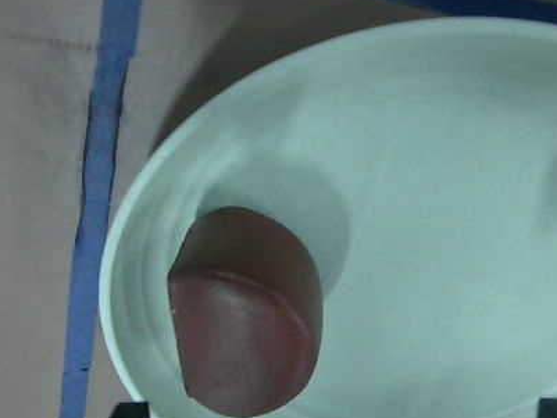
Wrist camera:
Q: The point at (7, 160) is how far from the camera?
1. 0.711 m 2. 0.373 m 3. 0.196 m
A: 3
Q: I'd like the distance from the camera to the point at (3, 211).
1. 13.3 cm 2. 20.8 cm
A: 2
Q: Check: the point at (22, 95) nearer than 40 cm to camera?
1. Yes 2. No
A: 1
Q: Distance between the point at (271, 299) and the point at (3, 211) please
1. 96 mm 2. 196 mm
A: 1
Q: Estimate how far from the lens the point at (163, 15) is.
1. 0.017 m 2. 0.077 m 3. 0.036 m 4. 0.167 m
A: 4
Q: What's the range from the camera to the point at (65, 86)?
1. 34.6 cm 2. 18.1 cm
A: 2
